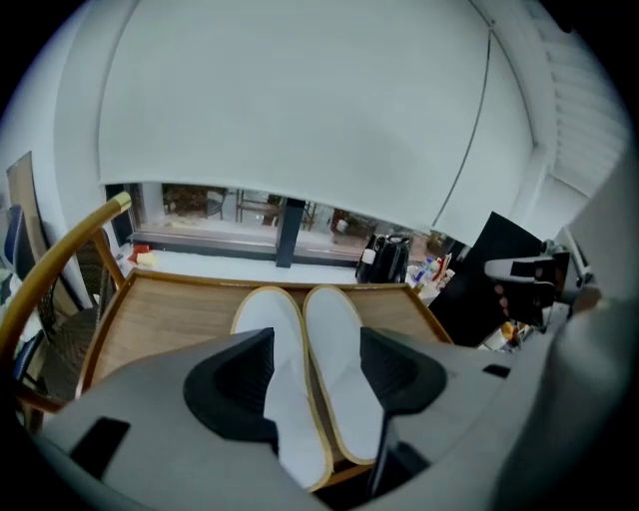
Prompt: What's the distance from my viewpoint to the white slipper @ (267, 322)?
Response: 16.5 cm

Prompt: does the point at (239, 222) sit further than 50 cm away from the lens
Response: yes

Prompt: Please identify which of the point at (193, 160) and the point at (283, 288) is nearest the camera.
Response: the point at (283, 288)

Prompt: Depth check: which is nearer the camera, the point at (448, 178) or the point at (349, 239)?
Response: the point at (448, 178)

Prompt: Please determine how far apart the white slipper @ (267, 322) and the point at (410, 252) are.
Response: 154.8 cm

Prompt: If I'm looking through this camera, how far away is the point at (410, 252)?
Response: 136.5 cm

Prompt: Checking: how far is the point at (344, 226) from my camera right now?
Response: 105.4 cm

